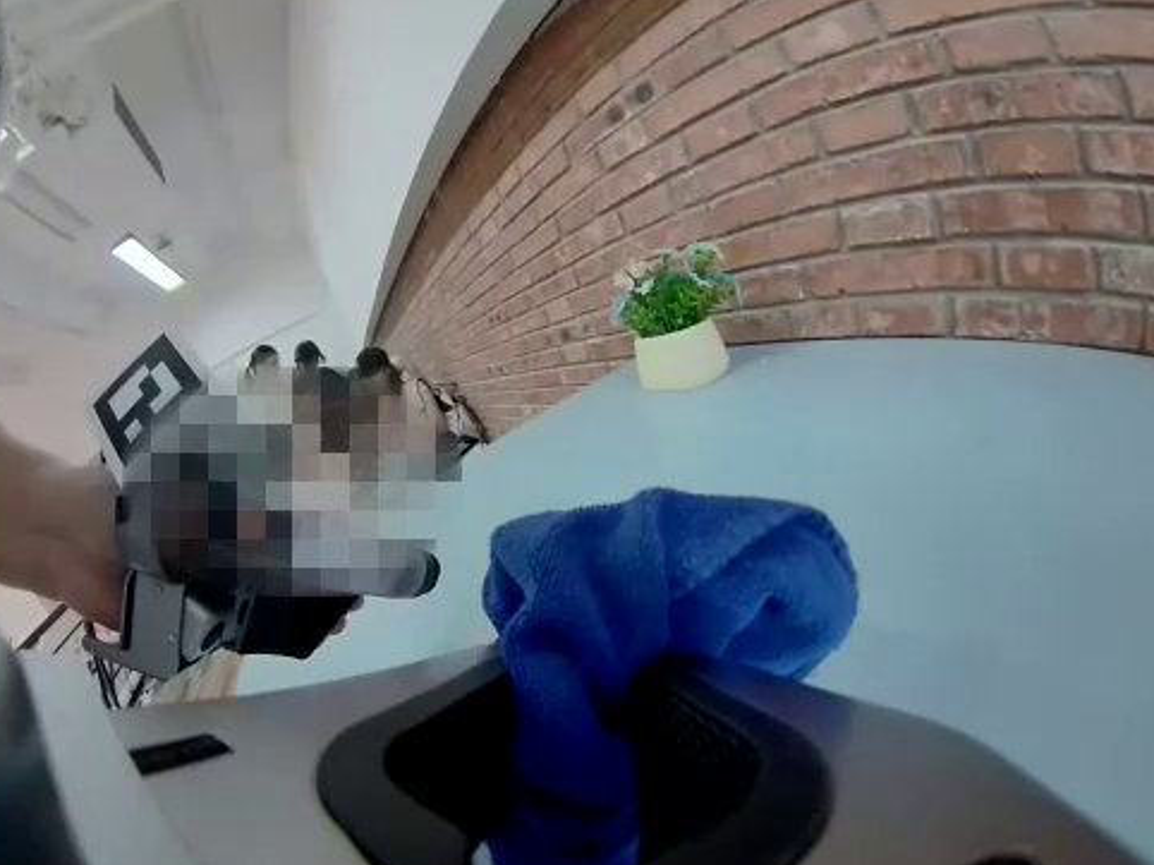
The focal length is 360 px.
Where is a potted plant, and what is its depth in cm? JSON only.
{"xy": [673, 293], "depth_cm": 42.4}
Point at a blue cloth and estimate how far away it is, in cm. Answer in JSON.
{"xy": [594, 590], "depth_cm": 9.2}
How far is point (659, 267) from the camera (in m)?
0.430
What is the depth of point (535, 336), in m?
1.038
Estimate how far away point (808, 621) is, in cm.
9.4
